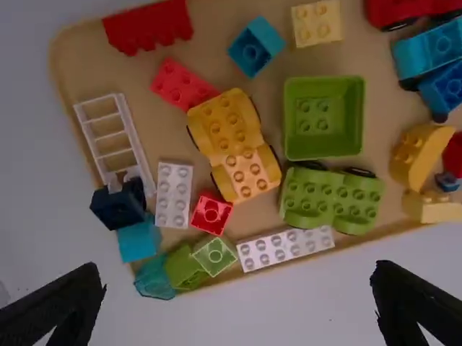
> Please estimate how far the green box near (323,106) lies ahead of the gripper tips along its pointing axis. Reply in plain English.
The green box near (323,106) lies ahead of the gripper tips, along the gripper axis, by 17.5cm.
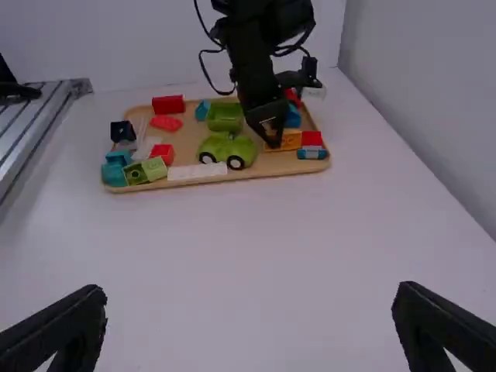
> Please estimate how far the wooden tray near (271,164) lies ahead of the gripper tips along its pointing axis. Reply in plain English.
The wooden tray near (271,164) lies ahead of the gripper tips, along the gripper axis, by 40.4cm.
